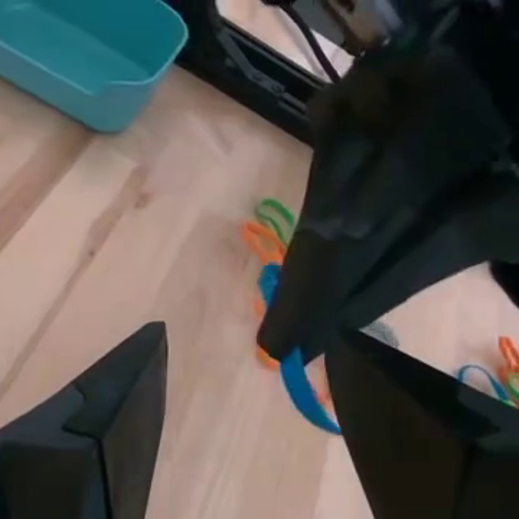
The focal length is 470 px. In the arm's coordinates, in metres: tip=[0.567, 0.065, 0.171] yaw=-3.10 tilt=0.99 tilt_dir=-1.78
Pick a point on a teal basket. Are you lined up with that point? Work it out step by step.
Teal basket: pixel (85, 51)
Going straight down, the gripper lands at: (104, 467)
Error right in the picture ≈ -0.058 m
Error up in the picture ≈ 0.302 m
Picture right, in the arm's axes = (cos(yaw), sin(yaw)) = (cos(-3.10), sin(-3.10)) = (-0.999, -0.042)
Picture up, in the arm's axes = (-sin(yaw), cos(yaw)) = (0.042, -0.999)
Move = error right × picture right + error up × picture up = -0.058 × (-0.999, -0.042) + 0.302 × (0.042, -0.999) = (0.071, -0.299) m
Target = tip + move = (0.567, 0.065) + (0.071, -0.299) = (0.638, -0.234) m
Length of the move = √(0.071² + (-0.299)²) = 0.307 m
Lined up (within 0.02 m)? 0.307 ≥ 0.02, so no
